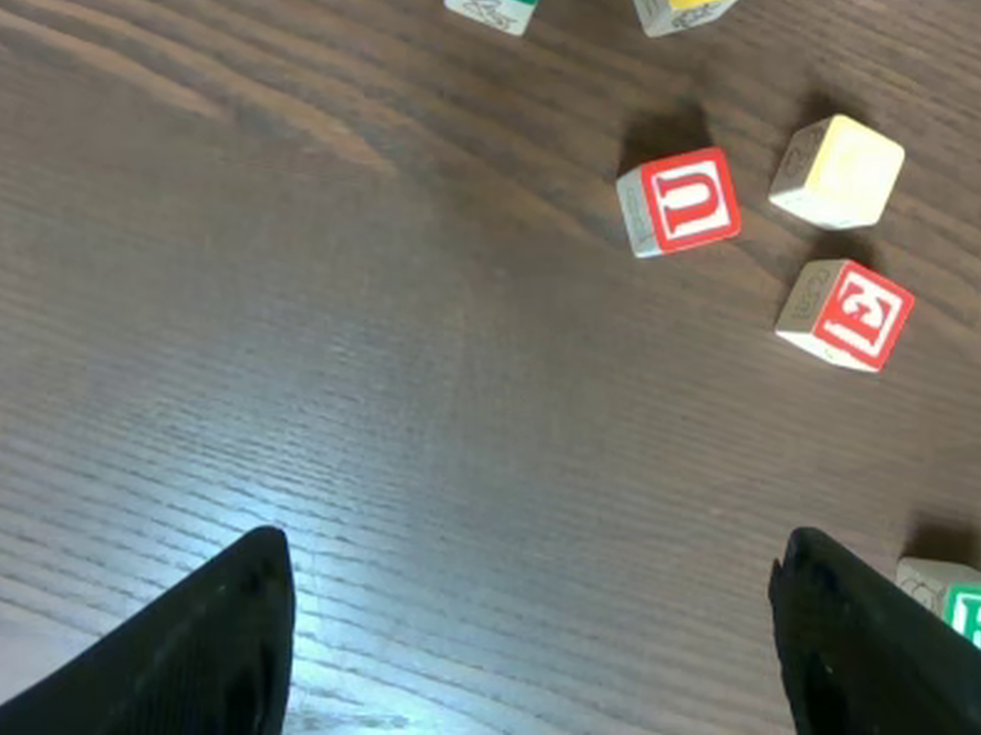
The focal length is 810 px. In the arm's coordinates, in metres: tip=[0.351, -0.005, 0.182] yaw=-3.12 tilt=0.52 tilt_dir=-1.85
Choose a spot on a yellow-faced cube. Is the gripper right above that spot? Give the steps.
Yellow-faced cube: at (838, 169)
Going straight down, the gripper lands at: (432, 408)
Offset right in the picture ≈ 0.135 m
Offset up in the picture ≈ 0.084 m
Picture right, in the arm's axes = (cos(yaw), sin(yaw)) = (cos(-3.12), sin(-3.12)) = (-1.000, -0.022)
Picture up, in the arm's axes = (-sin(yaw), cos(yaw)) = (0.022, -1.000)
Move = offset right × picture right + offset up × picture up = 0.135 × (-1.000, -0.022) + 0.084 × (0.022, -1.000) = (-0.133, -0.087) m
Target = tip + move = (0.351, -0.005) + (-0.133, -0.087) = (0.218, -0.092) m
Length of the move = √((-0.133)² + (-0.087)²) = 0.159 m
Lined up (within 0.02 m)? 0.159 ≥ 0.02, so no
